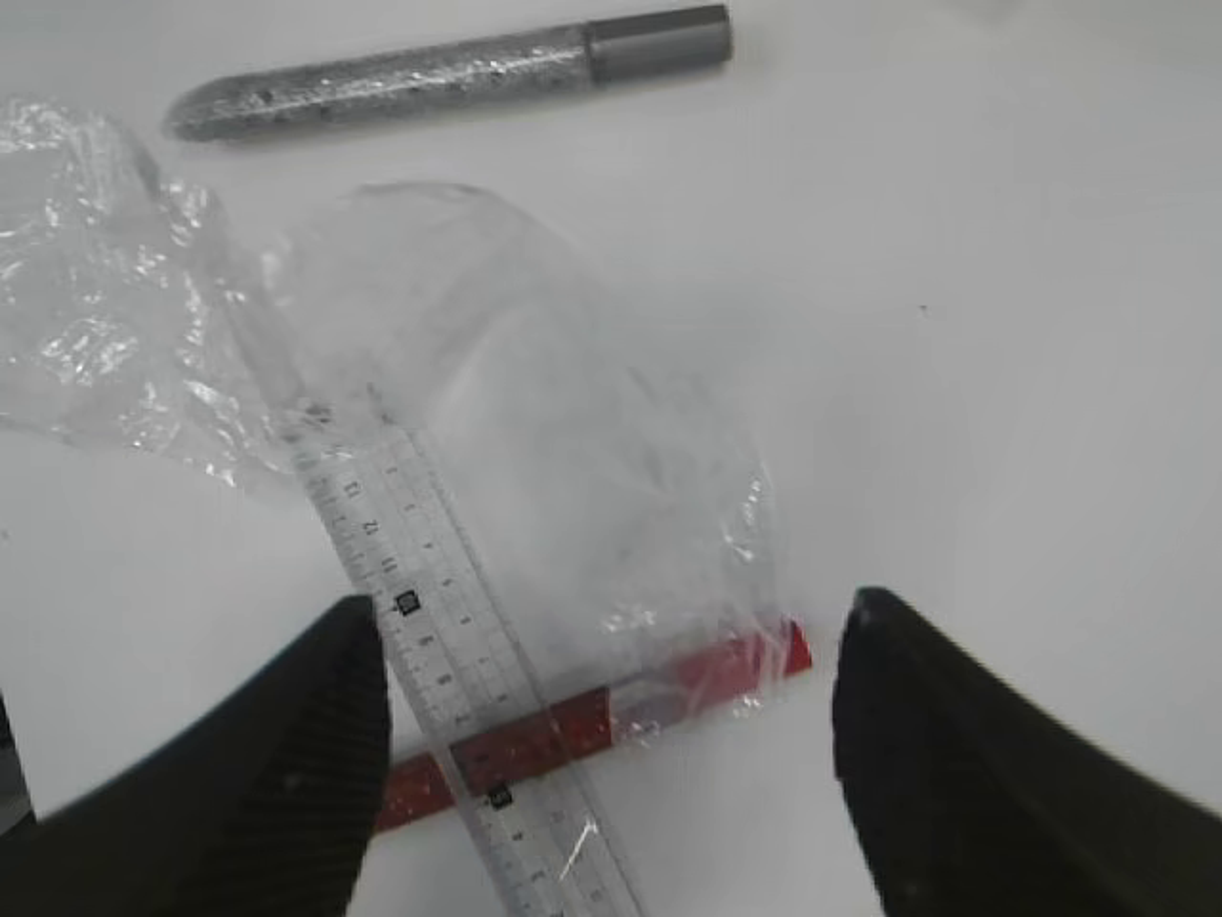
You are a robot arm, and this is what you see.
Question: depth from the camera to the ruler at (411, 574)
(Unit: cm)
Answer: 23.0cm

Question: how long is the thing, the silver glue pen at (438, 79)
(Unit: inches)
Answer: 5.4in

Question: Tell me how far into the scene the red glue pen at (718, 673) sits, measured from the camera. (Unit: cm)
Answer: 23.5cm

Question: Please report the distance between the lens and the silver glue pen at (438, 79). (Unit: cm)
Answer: 21.4cm

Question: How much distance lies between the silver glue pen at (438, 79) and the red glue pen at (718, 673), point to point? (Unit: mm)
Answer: 157mm

